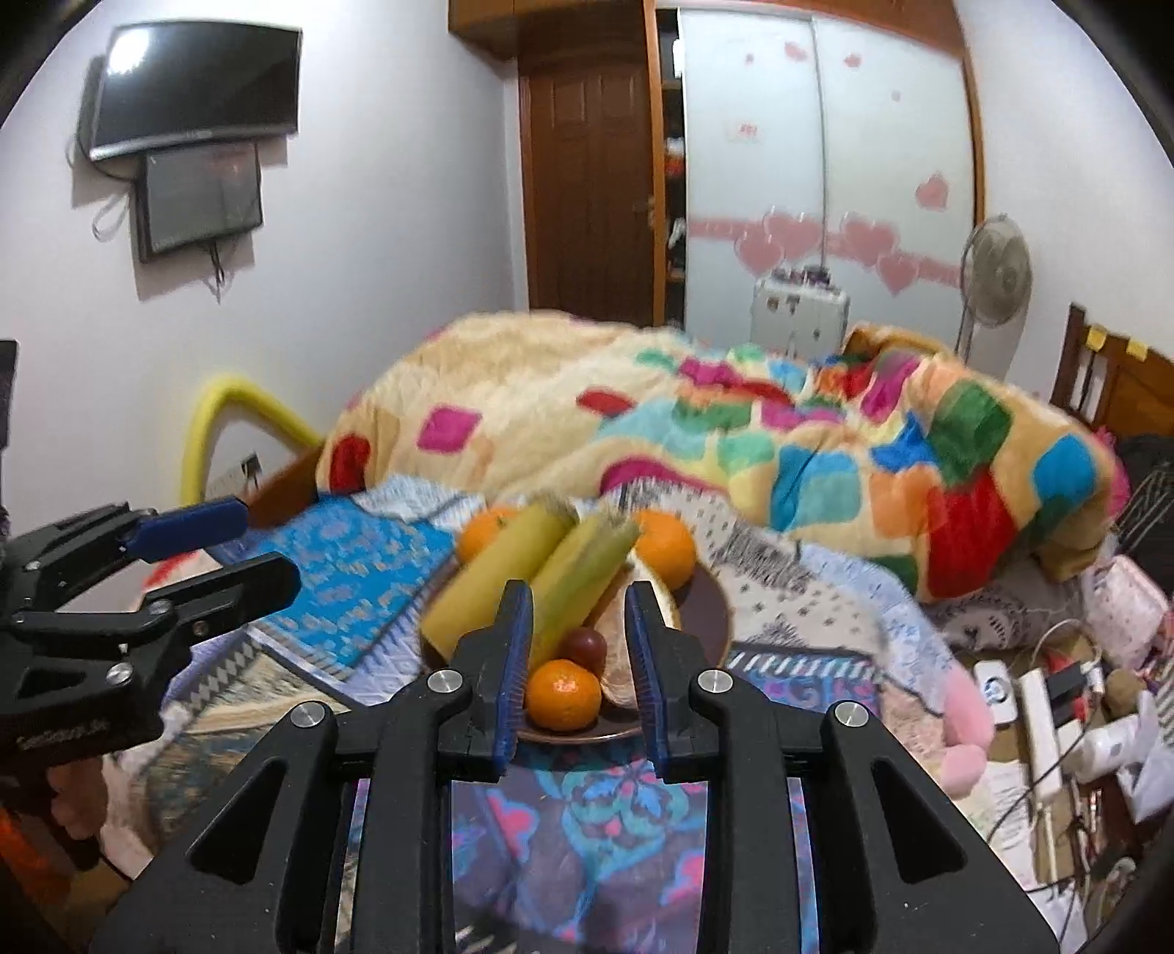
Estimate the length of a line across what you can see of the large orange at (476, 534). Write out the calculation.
Actual span ~ 4.7 cm
Opposite edges: (456, 555), (505, 506)
Span in pixels = sqrt((505 - 456)**2 + (555 - 506)**2) = 69 px
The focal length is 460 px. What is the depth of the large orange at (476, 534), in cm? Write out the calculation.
Depth = focal length * actual span / span in pixels = 460 * 4.7 / 69 = 31.3 cm
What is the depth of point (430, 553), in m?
0.36
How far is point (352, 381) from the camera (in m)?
1.55
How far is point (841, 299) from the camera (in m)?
1.32
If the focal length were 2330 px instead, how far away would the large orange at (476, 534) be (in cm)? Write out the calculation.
Depth = focal length * actual span / span in pixels = 2330 * 4.7 / 69 = 158.7 cm
